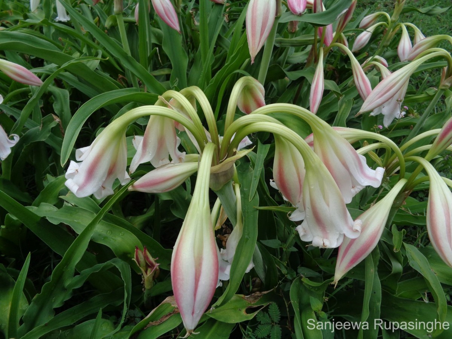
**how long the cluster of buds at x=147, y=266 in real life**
5.0 centimetres.

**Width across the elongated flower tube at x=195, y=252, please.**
3.2 centimetres.

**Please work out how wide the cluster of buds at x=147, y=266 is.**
2.3 centimetres.

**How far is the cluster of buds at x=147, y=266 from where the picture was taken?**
57.2 centimetres.

